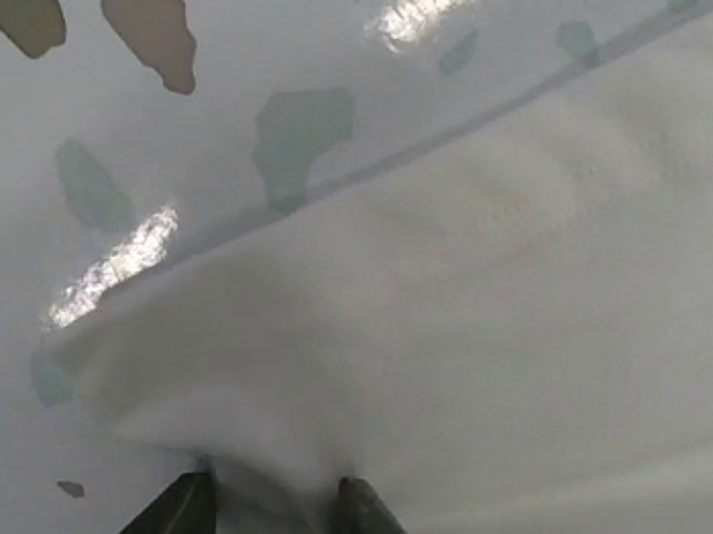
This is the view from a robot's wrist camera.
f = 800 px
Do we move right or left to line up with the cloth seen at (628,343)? right
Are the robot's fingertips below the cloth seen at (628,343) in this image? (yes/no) yes
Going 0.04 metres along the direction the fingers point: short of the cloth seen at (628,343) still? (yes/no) no
